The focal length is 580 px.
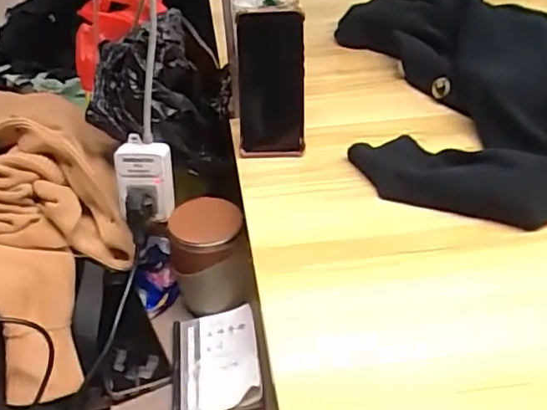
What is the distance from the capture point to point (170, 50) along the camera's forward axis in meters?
0.675

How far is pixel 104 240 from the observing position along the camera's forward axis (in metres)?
0.673

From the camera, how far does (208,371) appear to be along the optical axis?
64.5cm

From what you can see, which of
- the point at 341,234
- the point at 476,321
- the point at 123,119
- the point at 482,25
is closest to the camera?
the point at 476,321

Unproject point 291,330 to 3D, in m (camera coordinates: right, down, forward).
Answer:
(0.015, 0.105, 0.483)

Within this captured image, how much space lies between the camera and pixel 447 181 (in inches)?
24.01

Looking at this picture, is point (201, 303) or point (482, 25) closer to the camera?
point (201, 303)

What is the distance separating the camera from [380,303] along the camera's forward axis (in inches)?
19.63

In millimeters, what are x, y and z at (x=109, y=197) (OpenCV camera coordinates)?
(-195, -9, 675)

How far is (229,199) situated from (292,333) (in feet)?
0.823

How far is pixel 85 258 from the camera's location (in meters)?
0.655

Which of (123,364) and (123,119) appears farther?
(123,364)

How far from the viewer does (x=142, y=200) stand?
2.097 feet

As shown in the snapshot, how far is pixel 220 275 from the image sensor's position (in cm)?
66.4

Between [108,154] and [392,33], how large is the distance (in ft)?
1.522

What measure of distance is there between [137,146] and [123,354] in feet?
1.030

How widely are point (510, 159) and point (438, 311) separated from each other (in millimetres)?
192

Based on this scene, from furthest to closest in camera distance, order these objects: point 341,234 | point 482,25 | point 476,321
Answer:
1. point 482,25
2. point 341,234
3. point 476,321

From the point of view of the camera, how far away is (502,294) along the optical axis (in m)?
0.521

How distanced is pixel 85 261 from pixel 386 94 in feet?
1.519

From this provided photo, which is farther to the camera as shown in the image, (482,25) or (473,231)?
(482,25)

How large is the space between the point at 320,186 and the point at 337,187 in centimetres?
1.9

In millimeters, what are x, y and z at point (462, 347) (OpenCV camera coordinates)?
(159, 121, 491)
